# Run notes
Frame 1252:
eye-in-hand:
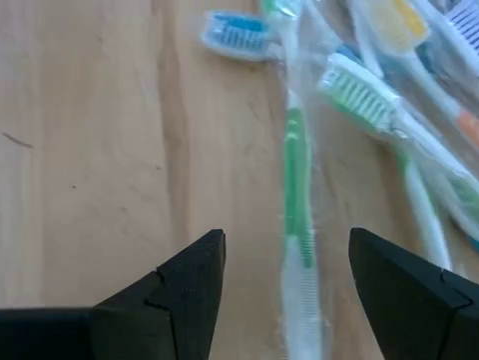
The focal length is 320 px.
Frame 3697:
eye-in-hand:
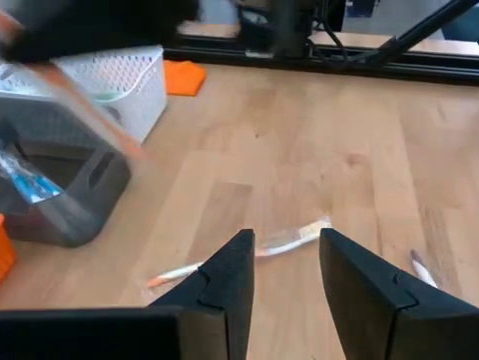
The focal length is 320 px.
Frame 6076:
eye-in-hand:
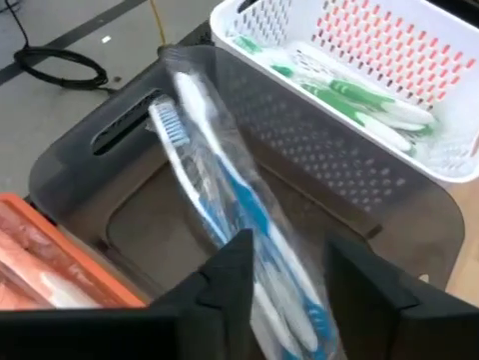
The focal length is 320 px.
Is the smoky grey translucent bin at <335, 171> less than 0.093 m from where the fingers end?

No

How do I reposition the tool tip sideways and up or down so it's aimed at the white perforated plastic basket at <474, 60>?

Right: 0.161 m, then up: 0.060 m

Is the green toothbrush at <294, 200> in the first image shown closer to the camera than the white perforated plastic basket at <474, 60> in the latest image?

Yes

